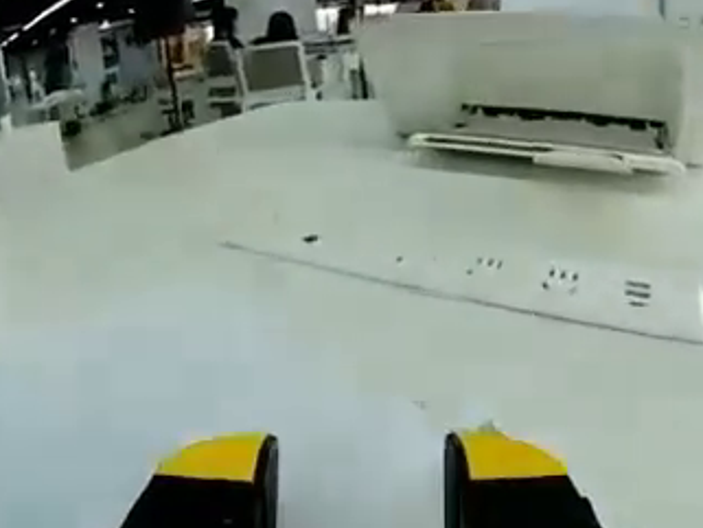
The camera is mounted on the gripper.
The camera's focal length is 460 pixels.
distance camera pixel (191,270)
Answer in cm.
28.1 cm.
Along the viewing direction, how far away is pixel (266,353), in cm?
20.0 cm.
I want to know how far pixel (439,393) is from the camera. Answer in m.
0.169 m.
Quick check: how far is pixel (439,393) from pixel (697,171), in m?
0.405 m.
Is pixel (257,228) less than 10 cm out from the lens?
No.
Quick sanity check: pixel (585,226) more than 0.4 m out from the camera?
No.
